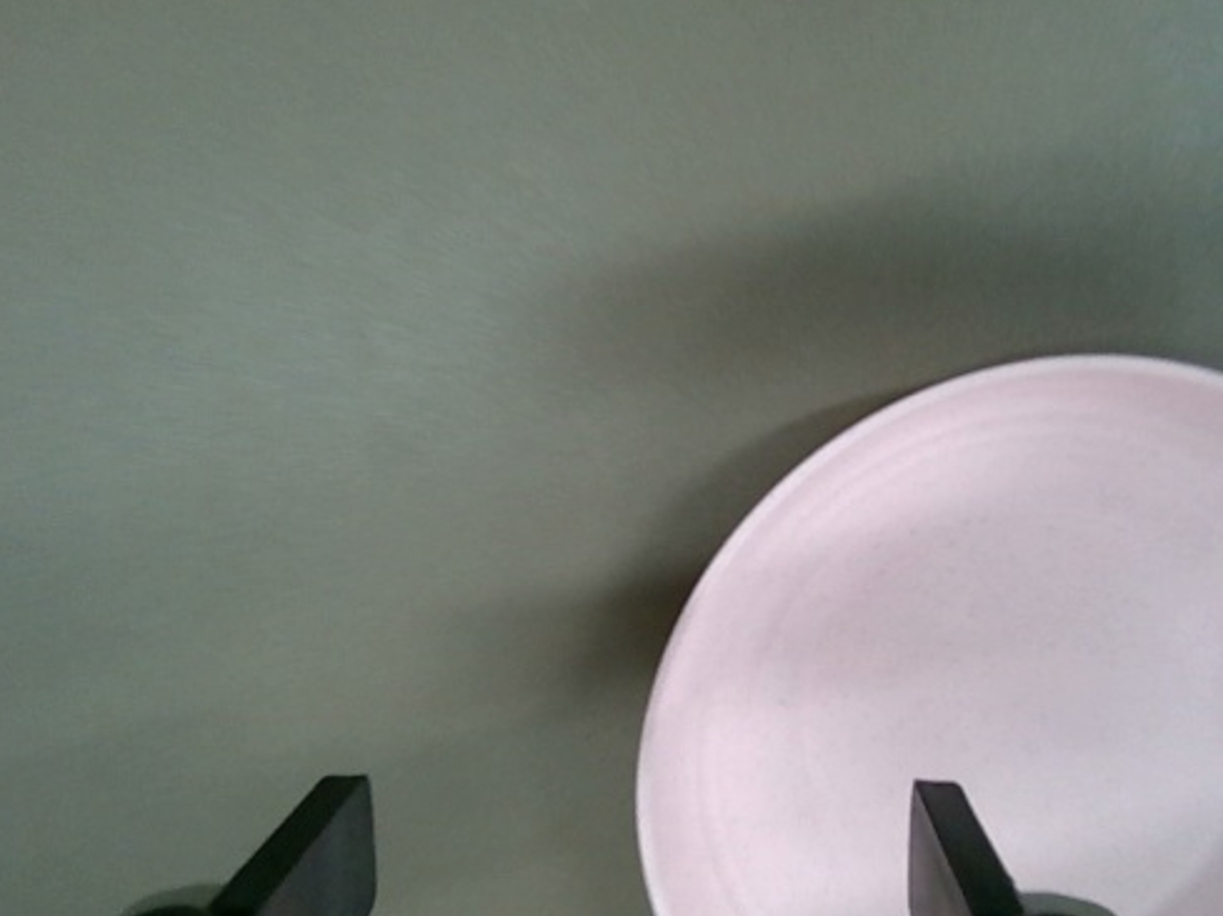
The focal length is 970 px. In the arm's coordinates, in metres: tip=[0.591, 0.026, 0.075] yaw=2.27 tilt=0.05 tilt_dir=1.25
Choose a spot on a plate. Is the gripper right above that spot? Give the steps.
Plate: pixel (1069, 707)
Where the gripper would land: (648, 724)
Offset right in the image: about 0.104 m
Offset up in the image: about -0.007 m
Image right, in the arm's axes = (cos(yaw), sin(yaw)) = (cos(2.27), sin(2.27)) = (-0.644, 0.765)
Image up, in the arm's axes = (-sin(yaw), cos(yaw)) = (-0.765, -0.644)
Move = offset right * image right + offset up * image up = 0.104 * (-0.644, 0.765) + (-0.007) * (-0.765, -0.644) = (-0.062, 0.084) m
Goal = tip + move = (0.591, 0.026) + (-0.062, 0.084) = (0.529, 0.110) m
Distance to move = sqrt((-0.062)^2 + 0.084^2) = 0.104 m
Lined up (within 0.02 m)? 0.104 >= 0.02, so no
